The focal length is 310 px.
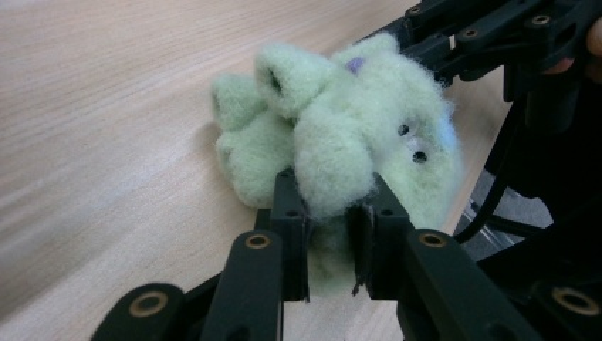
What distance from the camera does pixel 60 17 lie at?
0.12 meters

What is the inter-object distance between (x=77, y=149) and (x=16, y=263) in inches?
1.43

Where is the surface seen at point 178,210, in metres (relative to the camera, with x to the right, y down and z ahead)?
(-0.042, 0.014, 0.105)

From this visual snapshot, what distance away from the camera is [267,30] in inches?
6.48

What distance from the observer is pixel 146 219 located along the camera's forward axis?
99 millimetres

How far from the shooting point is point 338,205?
8.1cm

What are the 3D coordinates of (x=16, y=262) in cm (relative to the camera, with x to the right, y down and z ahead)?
(-7.5, 2.4, 8.1)

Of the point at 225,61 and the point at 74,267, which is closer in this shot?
the point at 74,267

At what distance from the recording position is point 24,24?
0.11 m

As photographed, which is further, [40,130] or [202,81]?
[202,81]

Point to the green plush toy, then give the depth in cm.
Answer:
[334,142], 7.8 cm

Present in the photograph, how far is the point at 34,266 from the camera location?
0.270ft

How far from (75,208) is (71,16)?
3.08 inches

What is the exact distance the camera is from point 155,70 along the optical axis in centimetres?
12.4

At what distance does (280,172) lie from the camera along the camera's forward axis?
0.311ft

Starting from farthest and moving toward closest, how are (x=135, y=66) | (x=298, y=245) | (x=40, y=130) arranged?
(x=135, y=66) > (x=40, y=130) > (x=298, y=245)

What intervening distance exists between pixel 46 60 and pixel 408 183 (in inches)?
5.10

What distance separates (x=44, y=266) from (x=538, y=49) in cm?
18.1
